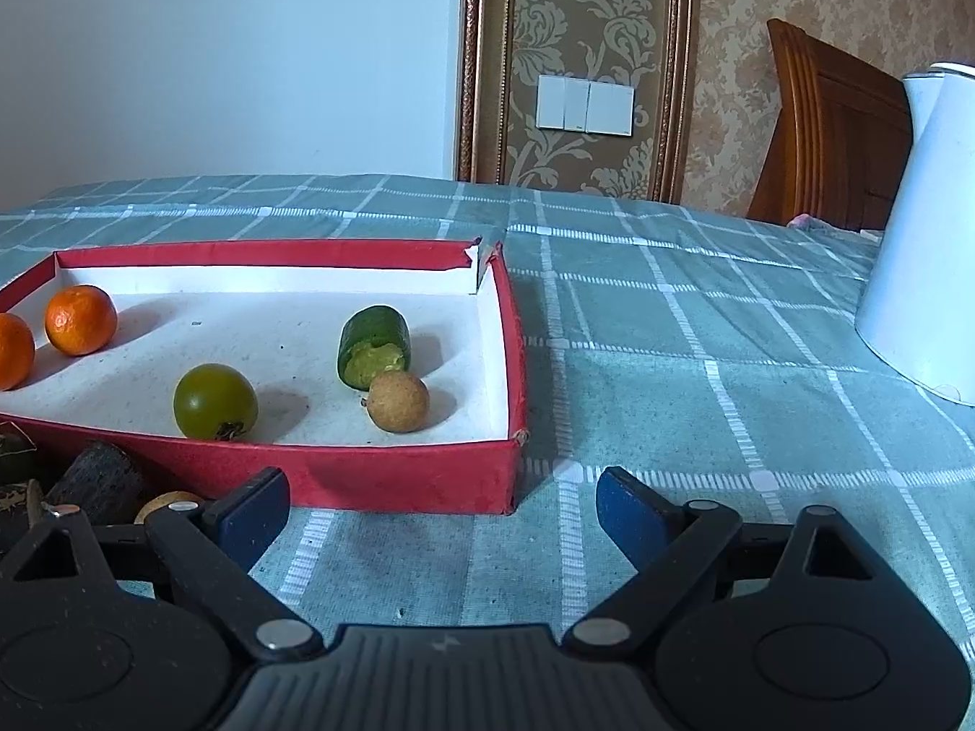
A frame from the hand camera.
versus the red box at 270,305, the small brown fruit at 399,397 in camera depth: closer
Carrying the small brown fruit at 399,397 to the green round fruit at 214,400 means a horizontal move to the left in the frame.
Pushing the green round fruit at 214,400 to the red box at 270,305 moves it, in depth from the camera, farther
